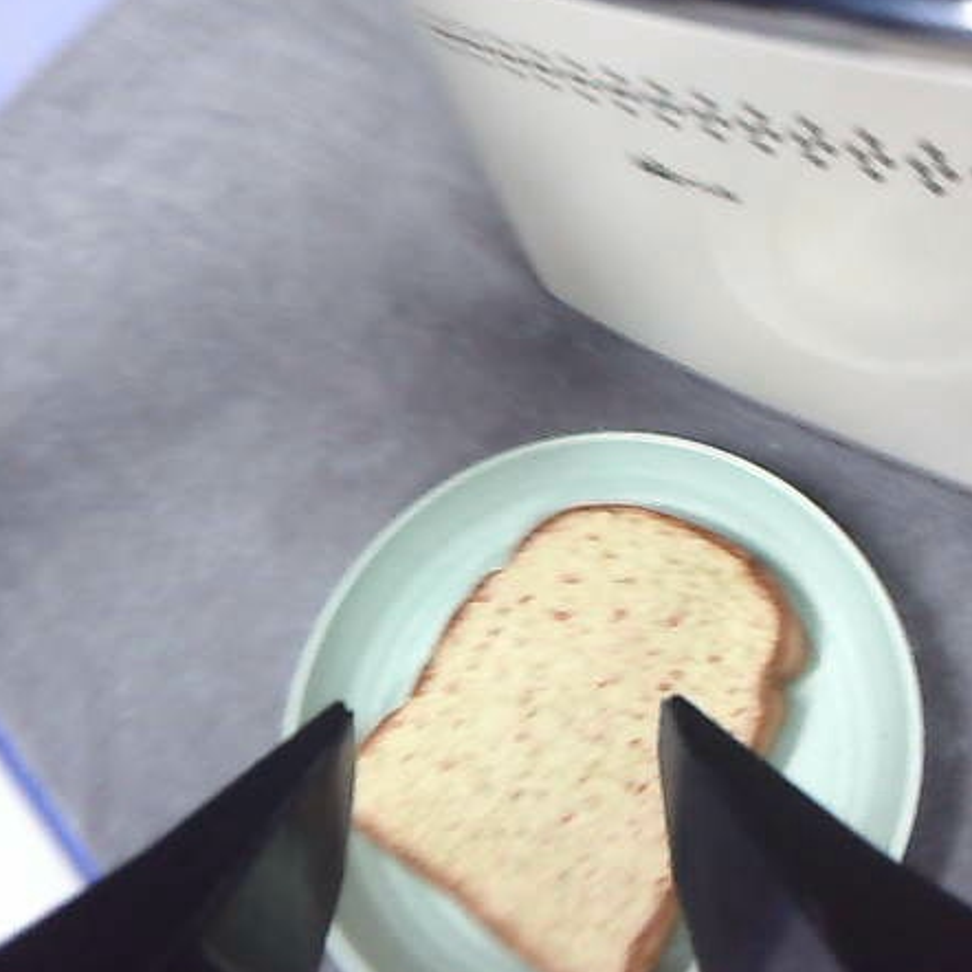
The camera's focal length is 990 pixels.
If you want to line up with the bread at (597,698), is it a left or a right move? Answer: right
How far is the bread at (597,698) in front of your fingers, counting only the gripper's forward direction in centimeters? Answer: approx. 16.2 centimeters
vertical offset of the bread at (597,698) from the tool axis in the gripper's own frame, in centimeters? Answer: 10.0 centimeters down
